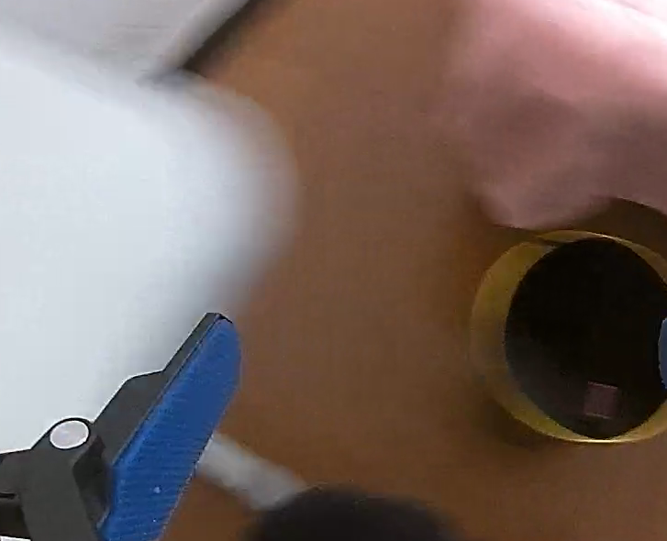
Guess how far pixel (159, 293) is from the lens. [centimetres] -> approx. 16.5 cm
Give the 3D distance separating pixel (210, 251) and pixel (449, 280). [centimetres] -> approx. 68.7 cm
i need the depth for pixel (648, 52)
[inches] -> approx. 17.9 in
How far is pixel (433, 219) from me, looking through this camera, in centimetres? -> approx. 87.0 cm
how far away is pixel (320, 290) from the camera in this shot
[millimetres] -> approx. 837 mm
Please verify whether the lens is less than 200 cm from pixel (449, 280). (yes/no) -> yes
